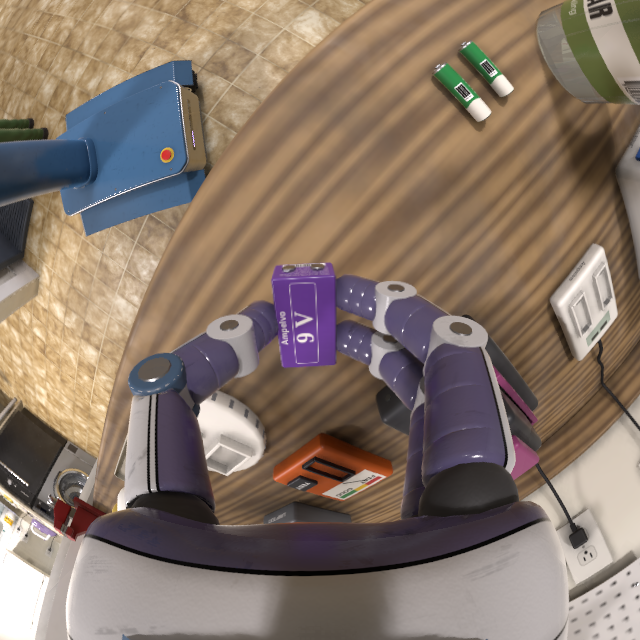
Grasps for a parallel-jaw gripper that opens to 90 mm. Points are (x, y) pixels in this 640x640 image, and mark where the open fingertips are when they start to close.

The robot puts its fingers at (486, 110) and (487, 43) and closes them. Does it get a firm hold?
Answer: No

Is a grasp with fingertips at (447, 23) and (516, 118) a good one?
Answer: Yes

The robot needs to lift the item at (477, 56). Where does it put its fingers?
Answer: [[471, 81], [494, 60]]

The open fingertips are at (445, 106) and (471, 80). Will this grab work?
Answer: Yes

